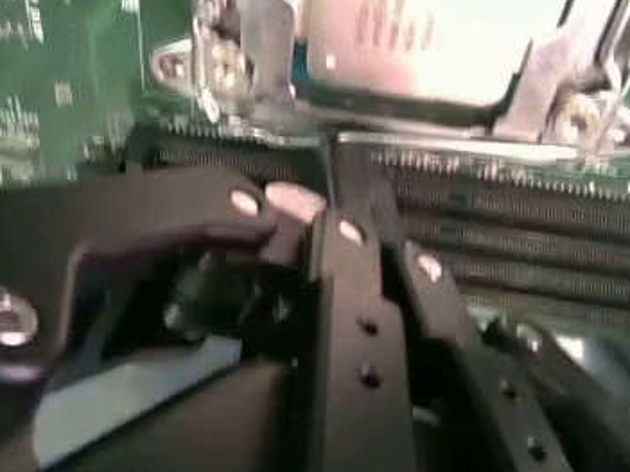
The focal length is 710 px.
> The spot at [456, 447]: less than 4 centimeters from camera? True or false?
False.
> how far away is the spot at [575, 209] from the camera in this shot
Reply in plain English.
That's 16.3 centimeters.
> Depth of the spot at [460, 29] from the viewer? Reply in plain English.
The camera is 12.9 centimeters from the spot at [460, 29].
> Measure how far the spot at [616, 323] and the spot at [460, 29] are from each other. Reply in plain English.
approx 9.8 centimeters
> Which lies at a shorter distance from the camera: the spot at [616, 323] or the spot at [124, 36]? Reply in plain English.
The spot at [124, 36] is the nearer one.
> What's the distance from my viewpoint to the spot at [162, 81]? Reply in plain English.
Approximately 15.2 centimeters.
